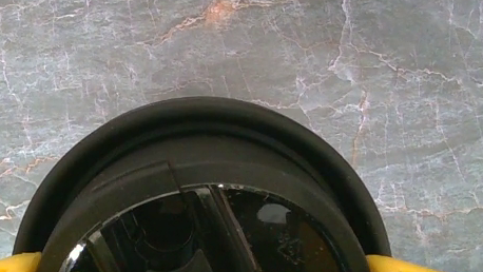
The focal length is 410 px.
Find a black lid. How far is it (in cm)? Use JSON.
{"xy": [204, 256], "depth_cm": 8.0}
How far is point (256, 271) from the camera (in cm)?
8.1
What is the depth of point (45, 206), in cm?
9.2
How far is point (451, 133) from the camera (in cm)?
20.7
